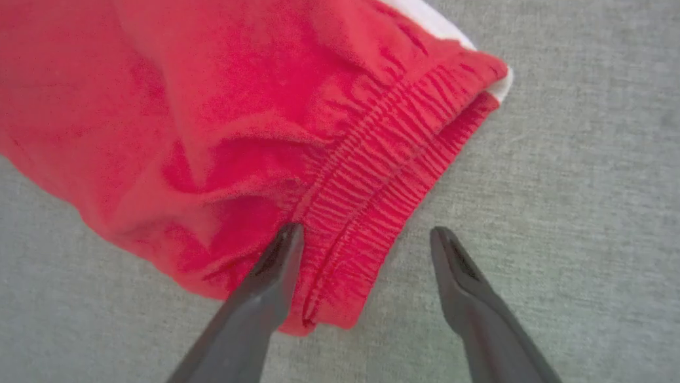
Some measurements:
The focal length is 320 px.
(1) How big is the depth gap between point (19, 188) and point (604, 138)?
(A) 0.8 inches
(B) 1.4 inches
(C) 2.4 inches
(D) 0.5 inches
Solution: (C) 2.4 inches
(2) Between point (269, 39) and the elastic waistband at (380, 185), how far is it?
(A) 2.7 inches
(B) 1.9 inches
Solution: (A) 2.7 inches
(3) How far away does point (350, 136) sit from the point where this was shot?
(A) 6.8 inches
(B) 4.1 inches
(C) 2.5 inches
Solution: (B) 4.1 inches
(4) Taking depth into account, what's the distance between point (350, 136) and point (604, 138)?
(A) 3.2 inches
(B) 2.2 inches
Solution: (A) 3.2 inches
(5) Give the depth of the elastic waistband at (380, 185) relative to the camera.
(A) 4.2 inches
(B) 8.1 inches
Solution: (A) 4.2 inches
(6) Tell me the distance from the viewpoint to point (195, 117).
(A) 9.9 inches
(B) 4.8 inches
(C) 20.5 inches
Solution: (B) 4.8 inches
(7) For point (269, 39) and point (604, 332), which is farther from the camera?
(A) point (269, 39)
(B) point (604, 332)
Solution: (A) point (269, 39)
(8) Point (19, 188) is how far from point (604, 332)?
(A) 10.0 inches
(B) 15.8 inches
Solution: (A) 10.0 inches
